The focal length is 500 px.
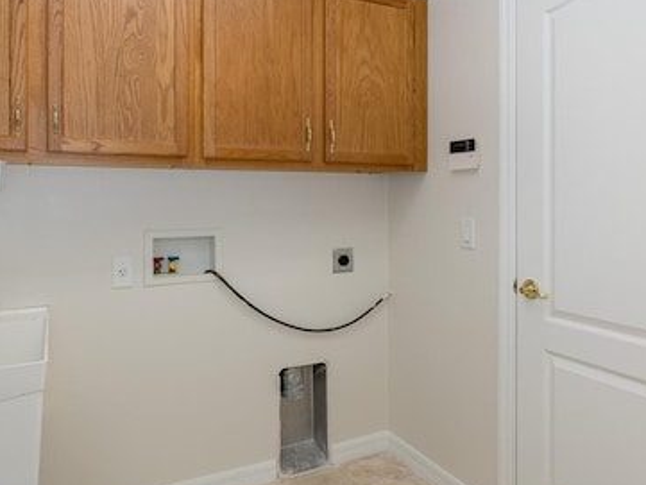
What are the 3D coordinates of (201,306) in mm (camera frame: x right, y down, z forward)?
(-540, 277, 2223)

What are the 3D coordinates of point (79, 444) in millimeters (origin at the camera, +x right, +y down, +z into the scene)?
(-970, 795, 2036)

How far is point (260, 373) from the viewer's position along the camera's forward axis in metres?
2.39

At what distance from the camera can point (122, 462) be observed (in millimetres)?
2120

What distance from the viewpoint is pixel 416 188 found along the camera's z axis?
95.0 inches

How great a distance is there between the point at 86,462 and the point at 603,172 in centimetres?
219

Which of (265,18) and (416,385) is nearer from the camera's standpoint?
(265,18)

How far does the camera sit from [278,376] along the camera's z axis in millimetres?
2431

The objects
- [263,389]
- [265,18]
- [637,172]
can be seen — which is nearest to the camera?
[637,172]

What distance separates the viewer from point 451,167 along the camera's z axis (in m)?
2.17

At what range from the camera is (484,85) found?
198cm

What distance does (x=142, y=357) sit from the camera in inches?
83.6

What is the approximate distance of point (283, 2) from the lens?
1.91 m

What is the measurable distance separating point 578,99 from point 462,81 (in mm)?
547

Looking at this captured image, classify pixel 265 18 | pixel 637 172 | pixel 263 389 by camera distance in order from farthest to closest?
1. pixel 263 389
2. pixel 265 18
3. pixel 637 172

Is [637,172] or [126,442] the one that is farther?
[126,442]

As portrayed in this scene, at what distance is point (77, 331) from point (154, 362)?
0.34m

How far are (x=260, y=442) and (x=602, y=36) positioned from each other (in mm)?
2153

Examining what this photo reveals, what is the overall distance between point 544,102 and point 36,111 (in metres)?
1.72

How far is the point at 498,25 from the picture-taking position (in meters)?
1.89

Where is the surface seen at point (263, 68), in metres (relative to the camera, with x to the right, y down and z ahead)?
(-0.23, -0.68, 1.89)

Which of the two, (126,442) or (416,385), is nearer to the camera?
(126,442)

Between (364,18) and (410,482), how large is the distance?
2.11 meters
